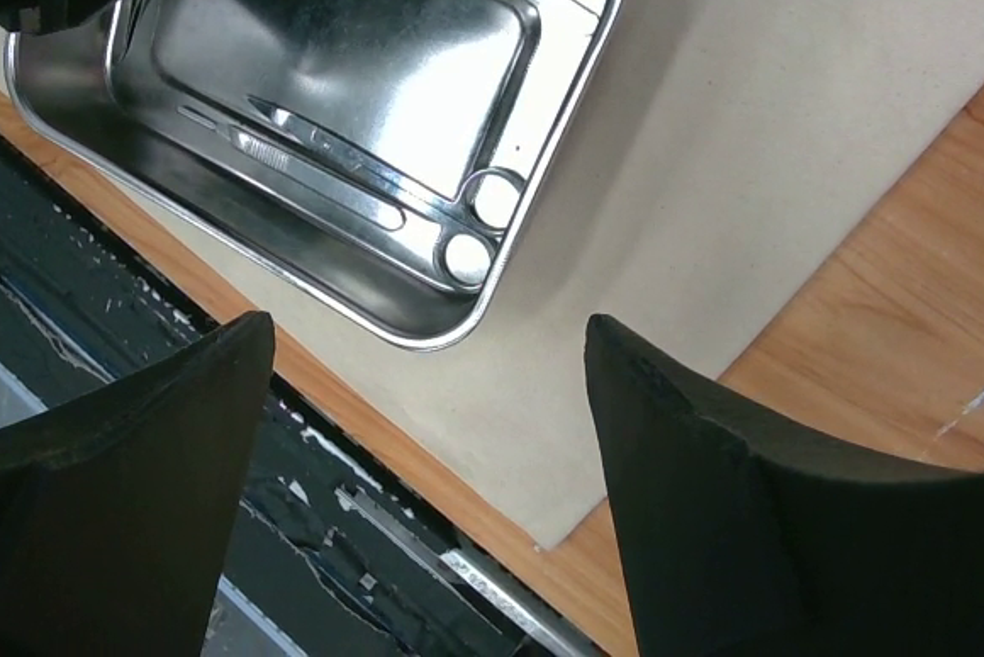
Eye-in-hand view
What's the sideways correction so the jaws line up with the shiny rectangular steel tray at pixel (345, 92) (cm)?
3.9cm to the left
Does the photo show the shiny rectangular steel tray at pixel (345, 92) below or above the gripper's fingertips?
above
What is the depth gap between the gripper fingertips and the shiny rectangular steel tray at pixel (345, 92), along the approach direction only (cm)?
14.5cm
